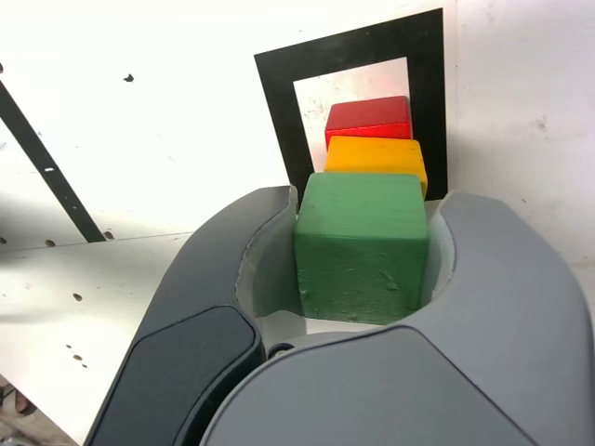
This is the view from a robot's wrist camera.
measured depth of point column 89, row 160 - 26 cm.
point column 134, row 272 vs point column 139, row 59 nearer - Point column 139, row 59.
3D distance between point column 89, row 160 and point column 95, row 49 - 8 cm.
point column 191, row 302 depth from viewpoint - 8 cm.
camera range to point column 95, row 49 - 21 cm.
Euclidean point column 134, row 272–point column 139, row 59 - 18 cm.
